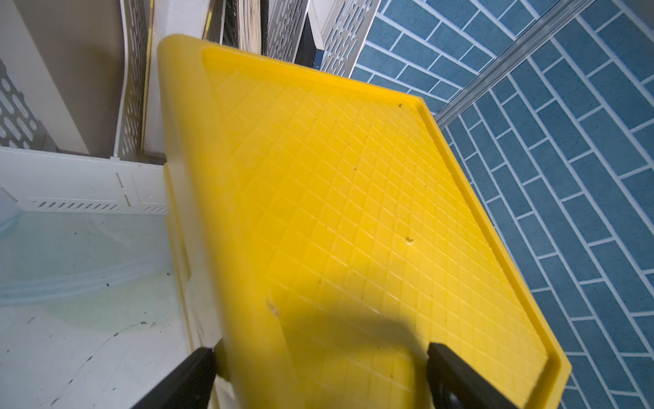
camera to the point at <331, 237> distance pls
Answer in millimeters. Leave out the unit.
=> 95
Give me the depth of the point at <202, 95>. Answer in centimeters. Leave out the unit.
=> 8.6
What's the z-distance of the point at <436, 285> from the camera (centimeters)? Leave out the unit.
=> 11.3
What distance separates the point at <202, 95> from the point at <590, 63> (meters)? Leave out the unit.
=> 0.716
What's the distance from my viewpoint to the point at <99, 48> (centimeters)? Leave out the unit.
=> 18.6
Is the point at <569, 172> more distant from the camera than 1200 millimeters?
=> No.
